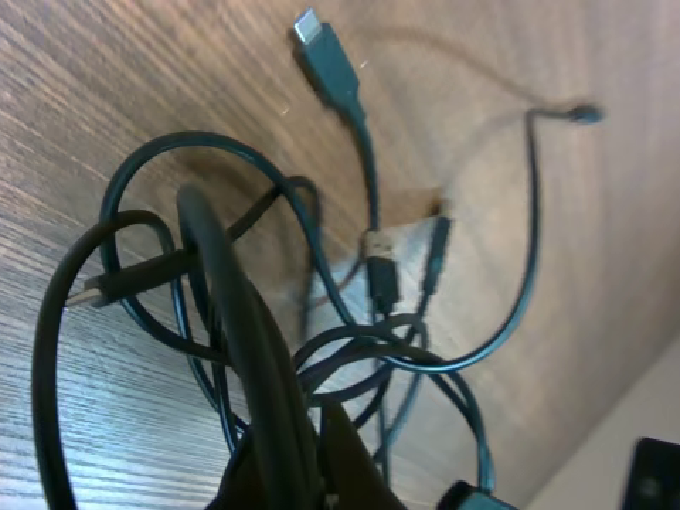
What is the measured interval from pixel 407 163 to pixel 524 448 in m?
0.493

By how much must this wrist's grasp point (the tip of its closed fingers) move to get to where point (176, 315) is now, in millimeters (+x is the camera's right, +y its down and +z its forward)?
(-48, -14, 52)

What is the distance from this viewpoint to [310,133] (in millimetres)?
157

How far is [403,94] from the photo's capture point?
17.2 cm

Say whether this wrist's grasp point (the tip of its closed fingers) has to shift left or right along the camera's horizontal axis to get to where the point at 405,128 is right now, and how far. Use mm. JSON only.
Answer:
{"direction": "right", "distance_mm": 31}

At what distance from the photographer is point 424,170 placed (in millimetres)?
201

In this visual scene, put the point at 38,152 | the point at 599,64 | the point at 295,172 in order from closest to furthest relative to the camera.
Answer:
the point at 38,152 → the point at 295,172 → the point at 599,64

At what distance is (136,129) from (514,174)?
19.3 cm

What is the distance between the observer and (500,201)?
0.824 ft

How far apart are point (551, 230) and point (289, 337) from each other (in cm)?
19.7

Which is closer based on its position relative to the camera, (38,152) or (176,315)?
(38,152)

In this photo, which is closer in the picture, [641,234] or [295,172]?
[295,172]

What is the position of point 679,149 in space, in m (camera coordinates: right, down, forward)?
(0.264, -0.082, 0.369)

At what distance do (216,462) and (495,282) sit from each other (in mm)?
193

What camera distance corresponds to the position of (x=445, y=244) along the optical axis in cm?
23.4

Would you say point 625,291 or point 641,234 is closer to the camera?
point 641,234

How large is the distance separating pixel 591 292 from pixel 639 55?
220 mm

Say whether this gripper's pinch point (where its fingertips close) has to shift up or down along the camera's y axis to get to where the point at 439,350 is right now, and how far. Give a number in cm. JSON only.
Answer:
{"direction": "down", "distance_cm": 2.7}

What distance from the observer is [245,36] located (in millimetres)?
127

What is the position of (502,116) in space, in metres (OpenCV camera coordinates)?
(0.074, -0.064, 0.215)

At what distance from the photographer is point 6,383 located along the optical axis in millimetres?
134

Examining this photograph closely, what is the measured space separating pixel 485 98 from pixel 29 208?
0.177 m

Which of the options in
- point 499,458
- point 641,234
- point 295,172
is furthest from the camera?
point 499,458

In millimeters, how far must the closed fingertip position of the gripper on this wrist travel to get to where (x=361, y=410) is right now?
178

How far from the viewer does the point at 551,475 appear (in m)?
0.761

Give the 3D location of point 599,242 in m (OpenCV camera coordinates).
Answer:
(0.203, -0.009, 0.368)

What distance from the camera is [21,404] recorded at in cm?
14.1
